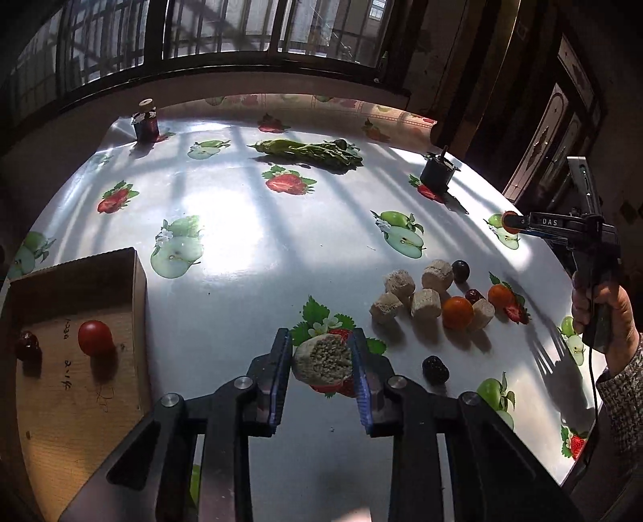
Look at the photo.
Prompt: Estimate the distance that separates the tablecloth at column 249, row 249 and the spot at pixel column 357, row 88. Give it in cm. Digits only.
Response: 122.3

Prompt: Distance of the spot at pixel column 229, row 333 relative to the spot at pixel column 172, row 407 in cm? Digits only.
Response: 12.4

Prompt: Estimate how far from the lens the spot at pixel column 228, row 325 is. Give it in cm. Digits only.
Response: 18.7

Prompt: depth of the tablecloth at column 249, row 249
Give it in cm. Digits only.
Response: 24.1

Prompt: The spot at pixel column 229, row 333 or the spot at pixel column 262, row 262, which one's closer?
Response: spot at pixel column 229, row 333

